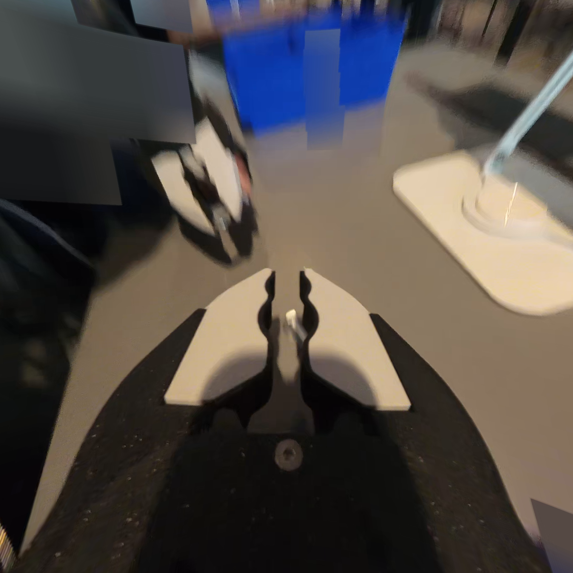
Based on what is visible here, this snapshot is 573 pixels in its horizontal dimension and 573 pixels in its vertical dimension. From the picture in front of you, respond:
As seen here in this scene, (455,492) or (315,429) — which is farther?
(315,429)

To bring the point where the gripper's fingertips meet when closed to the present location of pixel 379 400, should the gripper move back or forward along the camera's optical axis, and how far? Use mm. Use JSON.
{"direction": "back", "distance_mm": 79}

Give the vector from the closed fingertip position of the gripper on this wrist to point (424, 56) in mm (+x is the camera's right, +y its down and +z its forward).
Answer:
(318, -522, 409)

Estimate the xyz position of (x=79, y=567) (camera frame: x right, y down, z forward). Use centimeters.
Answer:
(-3.1, 4.3, 3.6)

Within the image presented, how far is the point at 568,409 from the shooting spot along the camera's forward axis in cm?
16.5

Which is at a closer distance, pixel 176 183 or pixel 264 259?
pixel 176 183

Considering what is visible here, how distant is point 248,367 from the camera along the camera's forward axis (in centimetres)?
7.2

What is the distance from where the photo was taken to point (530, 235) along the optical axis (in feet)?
0.783

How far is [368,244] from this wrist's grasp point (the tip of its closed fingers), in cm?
15.9

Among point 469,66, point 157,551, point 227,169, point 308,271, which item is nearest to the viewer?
point 157,551

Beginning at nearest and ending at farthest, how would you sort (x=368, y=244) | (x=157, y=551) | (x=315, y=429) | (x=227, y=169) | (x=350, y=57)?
(x=157, y=551) < (x=315, y=429) < (x=227, y=169) < (x=368, y=244) < (x=350, y=57)

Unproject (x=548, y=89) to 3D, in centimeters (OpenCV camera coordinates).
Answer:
(26.0, -19.6, 23.9)

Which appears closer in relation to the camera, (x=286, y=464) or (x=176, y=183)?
(x=286, y=464)

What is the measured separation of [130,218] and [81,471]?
1.269ft

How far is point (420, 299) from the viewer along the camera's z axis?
0.736 ft

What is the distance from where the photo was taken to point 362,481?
0.047 metres

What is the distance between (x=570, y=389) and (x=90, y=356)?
402 mm

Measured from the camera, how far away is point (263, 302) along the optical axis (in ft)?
0.327

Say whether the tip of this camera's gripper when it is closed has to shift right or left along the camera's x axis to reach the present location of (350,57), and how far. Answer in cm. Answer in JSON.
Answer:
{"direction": "right", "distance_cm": 10.2}

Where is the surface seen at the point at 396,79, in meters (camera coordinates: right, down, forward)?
(0.230, -0.434, 0.504)

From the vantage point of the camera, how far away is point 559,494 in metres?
0.144

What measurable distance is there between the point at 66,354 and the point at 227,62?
0.602 metres

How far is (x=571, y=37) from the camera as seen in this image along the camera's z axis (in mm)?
2282

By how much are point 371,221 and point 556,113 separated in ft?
1.164

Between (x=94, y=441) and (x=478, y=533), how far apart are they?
78 mm

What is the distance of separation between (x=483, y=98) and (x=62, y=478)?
72.4cm

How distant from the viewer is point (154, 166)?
0.226 meters
